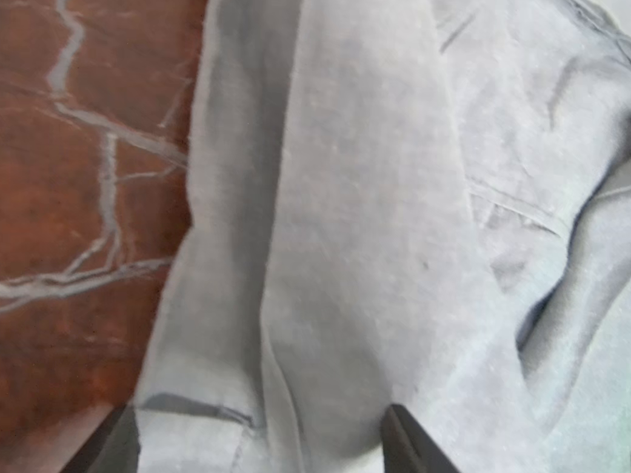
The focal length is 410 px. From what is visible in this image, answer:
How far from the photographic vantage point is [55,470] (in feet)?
0.311

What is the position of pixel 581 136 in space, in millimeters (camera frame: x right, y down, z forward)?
(105, -39, 178)

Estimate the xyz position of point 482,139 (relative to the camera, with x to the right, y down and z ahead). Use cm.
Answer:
(5.7, -3.2, 14.9)

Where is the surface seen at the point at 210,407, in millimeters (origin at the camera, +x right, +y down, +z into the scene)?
(-29, 43, 111)

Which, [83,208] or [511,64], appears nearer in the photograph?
[83,208]

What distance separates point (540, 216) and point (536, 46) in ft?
0.203

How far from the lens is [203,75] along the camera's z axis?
106mm

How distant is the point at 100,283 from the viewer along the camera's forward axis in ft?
0.317

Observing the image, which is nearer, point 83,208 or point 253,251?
point 83,208

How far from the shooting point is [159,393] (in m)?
0.105

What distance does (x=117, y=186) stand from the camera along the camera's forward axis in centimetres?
9.7

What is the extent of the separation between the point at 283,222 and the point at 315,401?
0.141 ft

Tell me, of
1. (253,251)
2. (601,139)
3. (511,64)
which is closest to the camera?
(253,251)

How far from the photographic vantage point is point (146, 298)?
0.103 metres

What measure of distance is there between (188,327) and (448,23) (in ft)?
0.398

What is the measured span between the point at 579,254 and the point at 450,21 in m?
0.103

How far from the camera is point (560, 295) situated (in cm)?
17.7

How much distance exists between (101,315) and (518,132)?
0.150 m

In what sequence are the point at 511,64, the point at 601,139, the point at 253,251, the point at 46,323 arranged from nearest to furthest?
the point at 46,323 < the point at 253,251 < the point at 511,64 < the point at 601,139

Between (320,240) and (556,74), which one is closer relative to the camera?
(320,240)

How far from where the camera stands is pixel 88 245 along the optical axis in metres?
0.094

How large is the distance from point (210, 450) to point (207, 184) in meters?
0.067

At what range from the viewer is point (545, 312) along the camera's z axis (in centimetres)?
17.5
